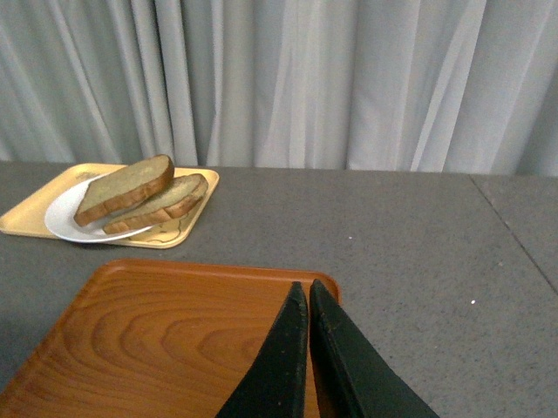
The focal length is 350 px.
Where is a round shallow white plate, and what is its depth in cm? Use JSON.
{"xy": [61, 224], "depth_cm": 52.3}
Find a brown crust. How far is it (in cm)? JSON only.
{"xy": [158, 185], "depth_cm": 48.3}
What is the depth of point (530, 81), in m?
0.550
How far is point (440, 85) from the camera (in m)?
0.545
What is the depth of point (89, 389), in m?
0.317
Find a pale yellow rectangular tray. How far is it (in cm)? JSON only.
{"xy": [23, 219], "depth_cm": 55.7}
